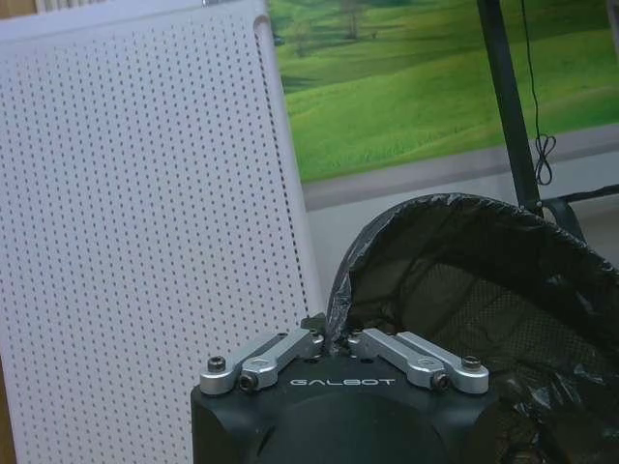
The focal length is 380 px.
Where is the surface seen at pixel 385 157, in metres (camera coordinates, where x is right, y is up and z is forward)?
(0.228, 0.252, 1.170)

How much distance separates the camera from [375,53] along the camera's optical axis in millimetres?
1178

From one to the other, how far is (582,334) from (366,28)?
1171 mm

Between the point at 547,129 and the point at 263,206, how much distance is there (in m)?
1.01

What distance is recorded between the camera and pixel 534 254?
0.26 metres

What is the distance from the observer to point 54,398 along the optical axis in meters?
0.64

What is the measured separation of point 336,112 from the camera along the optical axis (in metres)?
1.18

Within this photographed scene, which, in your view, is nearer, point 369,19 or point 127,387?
point 127,387

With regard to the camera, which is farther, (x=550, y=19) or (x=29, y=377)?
(x=550, y=19)

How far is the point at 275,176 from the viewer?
2.108ft

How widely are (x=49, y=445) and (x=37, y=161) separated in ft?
1.58

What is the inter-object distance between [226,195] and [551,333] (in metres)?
0.51

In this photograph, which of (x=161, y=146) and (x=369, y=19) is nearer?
(x=161, y=146)

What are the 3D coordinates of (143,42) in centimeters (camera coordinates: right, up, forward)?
(-29.1, 34.2, 65.2)

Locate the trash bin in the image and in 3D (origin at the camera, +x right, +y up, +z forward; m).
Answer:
(464, 280), at (0.113, -0.031, 0.279)

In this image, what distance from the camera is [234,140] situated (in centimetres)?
64.6

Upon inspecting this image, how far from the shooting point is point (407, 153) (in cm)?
116.9

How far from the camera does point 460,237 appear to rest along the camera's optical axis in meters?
0.26
